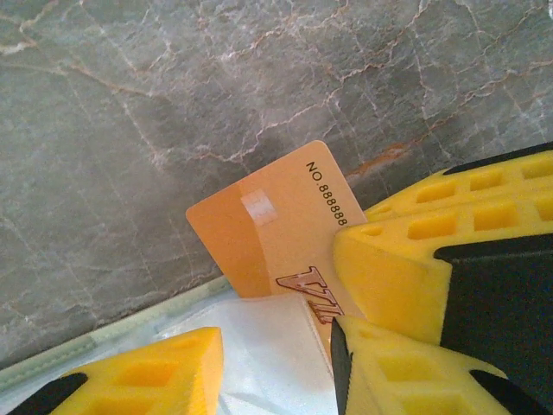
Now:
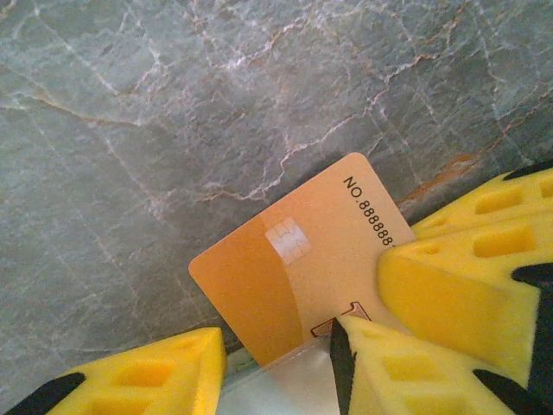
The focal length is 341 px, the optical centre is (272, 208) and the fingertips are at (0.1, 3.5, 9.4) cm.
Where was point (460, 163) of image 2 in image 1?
[395, 150]
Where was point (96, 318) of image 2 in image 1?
[103, 243]
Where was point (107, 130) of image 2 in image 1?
[125, 97]
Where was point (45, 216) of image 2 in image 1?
[71, 158]
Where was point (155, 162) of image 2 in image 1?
[160, 125]
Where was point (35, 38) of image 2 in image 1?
[78, 22]
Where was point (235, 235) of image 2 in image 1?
[219, 195]
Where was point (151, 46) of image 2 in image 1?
[165, 36]
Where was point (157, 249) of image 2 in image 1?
[156, 193]
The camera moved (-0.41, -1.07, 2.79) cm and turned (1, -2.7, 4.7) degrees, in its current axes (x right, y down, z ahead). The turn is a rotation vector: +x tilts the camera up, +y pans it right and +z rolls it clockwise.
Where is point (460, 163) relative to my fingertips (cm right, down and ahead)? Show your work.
Match in image 1: (395, 150)
Lens distortion: small
Corrected for the turn = (395, 150) rotated by (-1, 2.7, -4.7) degrees = (408, 144)
Disparity in x = 408 - 460 = -52 px
Pixels from centre = 408 - 272 = 136 px
Depth = (focal length * move right - pixels from centre * move ahead) / disparity = (341 * (-0.41) - 136 * 2.79) / (-52) = (-139.81 - 379.44) / (-52) = -519.25 / (-52) = 10.0 cm
Right of the camera = (x - centre x) * depth / focal length = (460 - 272) * 10.0 / 341 = 5.5 cm
Down from the camera = (y - centre y) * depth / focal length = (163 - 208) * 10.0 / 341 = -1.3 cm
From the fingertips = (right, down, depth) - fingertips = (5.5, -1.3, 10.0) - (0.1, 3.5, 9.4) = (5.4, -4.8, 0.6) cm
Between the fingers? no
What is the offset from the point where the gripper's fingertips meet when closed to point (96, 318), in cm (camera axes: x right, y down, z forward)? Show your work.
Match in image 1: (103, 243)
Lens distortion: small
Corrected for the turn = (103, 243) rotated by (-1, 2.7, -4.7) degrees = (126, 261)
Disparity in y = 261 - 318 = -57 px
Pixels from centre = 261 - 208 = 53 px
Depth = (focal length * move down - pixels from centre * move ahead) / disparity = (341 * (-1.07) - 53 * 2.79) / (-57) = (-364.87 - 147.87) / (-57) = -512.74 / (-57) = 9.0 cm
Right of the camera = (x - centre x) * depth / focal length = (96 - 272) * 9.0 / 341 = -4.6 cm
Down from the camera = (y - centre y) * depth / focal length = (318 - 208) * 9.0 / 341 = 2.9 cm
From the fingertips = (right, down, depth) - fingertips = (-4.6, 2.9, 9.0) - (0.1, 3.5, 9.4) = (-4.7, -0.6, -0.4) cm
Between the fingers? maybe
